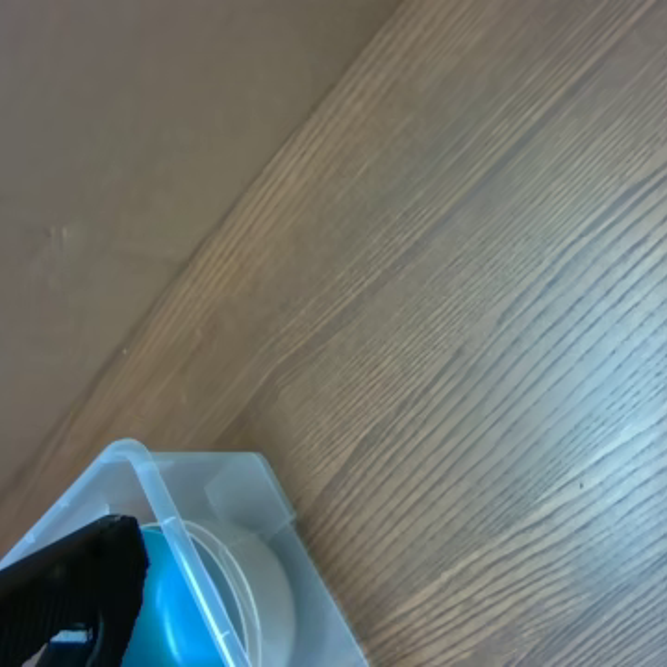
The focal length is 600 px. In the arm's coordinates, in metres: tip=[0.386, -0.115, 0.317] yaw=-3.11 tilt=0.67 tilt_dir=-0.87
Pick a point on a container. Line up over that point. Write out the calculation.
Container: at (201, 497)
Spot straight below the gripper: (643, 423)
Error right in the picture ≈ -0.328 m
Error up in the picture ≈ -0.070 m
Picture right, in the arm's axes = (cos(yaw), sin(yaw)) = (cos(-3.11), sin(-3.11)) = (-1.000, -0.032)
Picture up, in the arm's axes = (-sin(yaw), cos(yaw)) = (0.032, -1.000)
Move = error right * picture right + error up * picture up = -0.328 * (-1.000, -0.032) + (-0.070) * (0.032, -1.000) = (0.326, 0.080) m
Goal = tip + move = (0.386, -0.115) + (0.326, 0.080) = (0.712, -0.035) m
Length of the move = sqrt(0.326^2 + 0.080^2) = 0.336 m
Already lined up (within 0.02 m)? 0.336 >= 0.02, so no
